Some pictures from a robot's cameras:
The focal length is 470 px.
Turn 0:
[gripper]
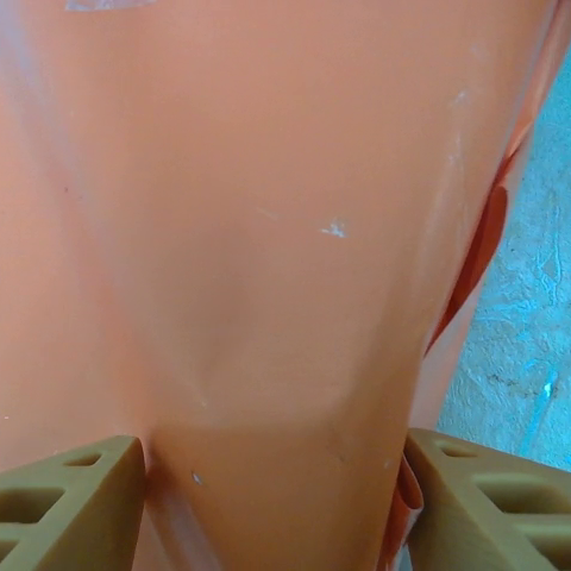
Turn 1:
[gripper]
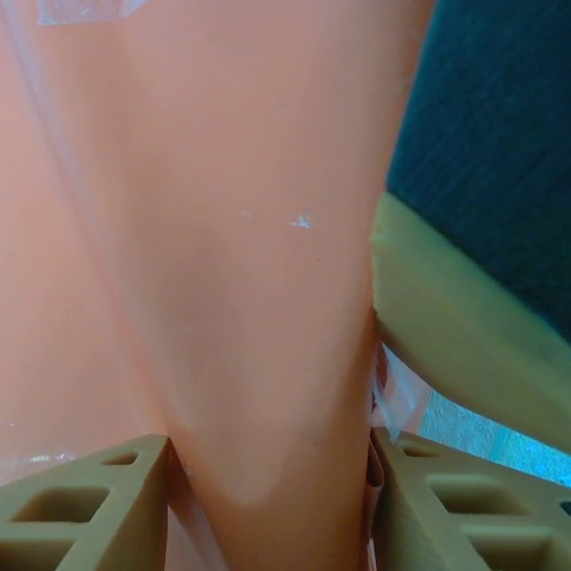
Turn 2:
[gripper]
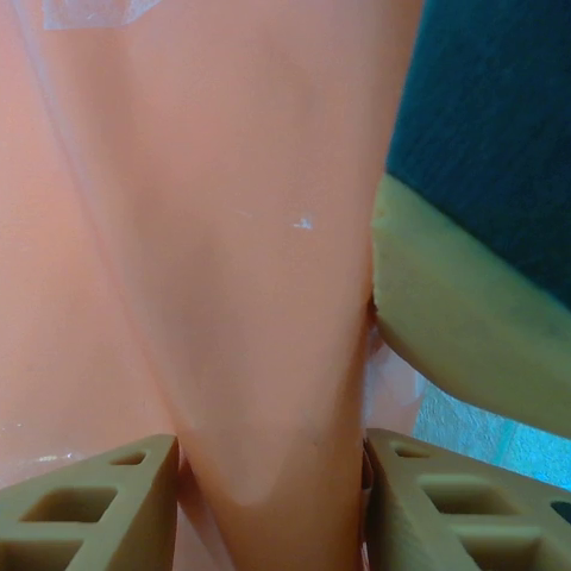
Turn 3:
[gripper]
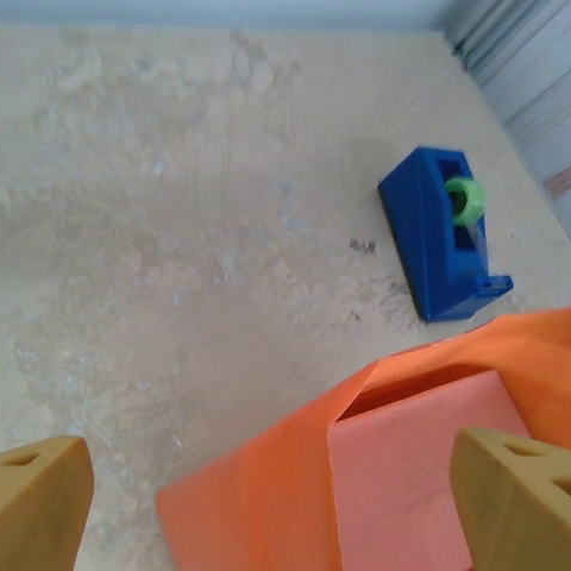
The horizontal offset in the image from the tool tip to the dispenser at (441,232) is 6 in right.
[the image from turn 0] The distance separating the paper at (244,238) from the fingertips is 2 in.
